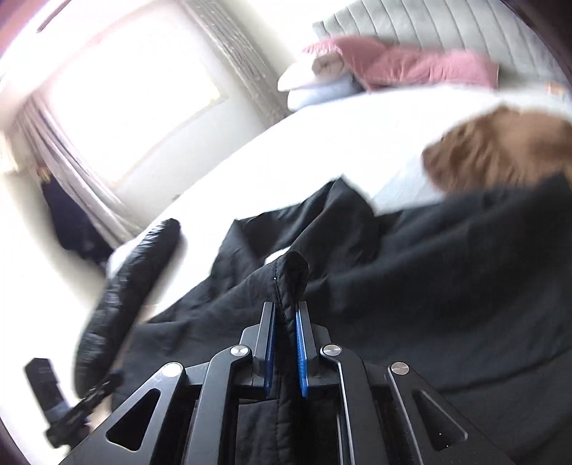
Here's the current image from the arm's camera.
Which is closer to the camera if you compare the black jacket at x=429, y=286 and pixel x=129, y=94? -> The black jacket at x=429, y=286.
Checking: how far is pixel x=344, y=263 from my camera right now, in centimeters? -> 18 centimeters.
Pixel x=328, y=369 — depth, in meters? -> 0.07 meters.
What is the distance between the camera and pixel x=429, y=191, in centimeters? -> 23 centimeters.
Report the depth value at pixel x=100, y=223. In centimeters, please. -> 122 centimeters.
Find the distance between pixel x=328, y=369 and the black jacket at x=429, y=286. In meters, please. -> 0.09 meters.
